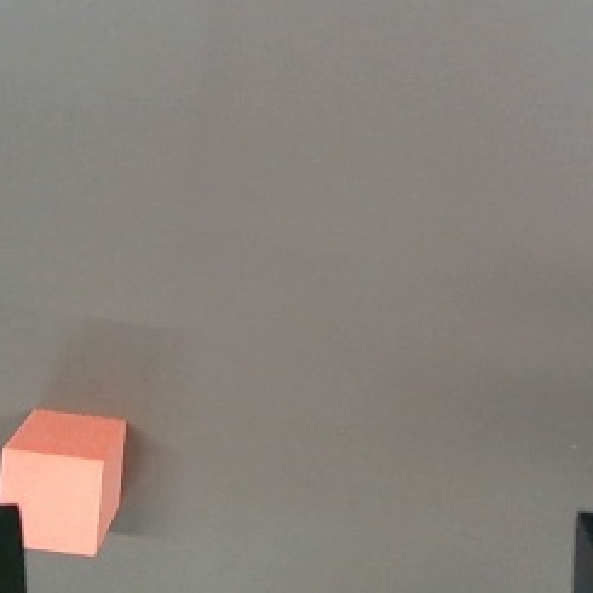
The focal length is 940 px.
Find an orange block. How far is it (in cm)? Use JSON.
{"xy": [59, 475], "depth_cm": 55.0}
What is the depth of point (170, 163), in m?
0.576
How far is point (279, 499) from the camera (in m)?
0.621
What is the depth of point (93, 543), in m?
0.559
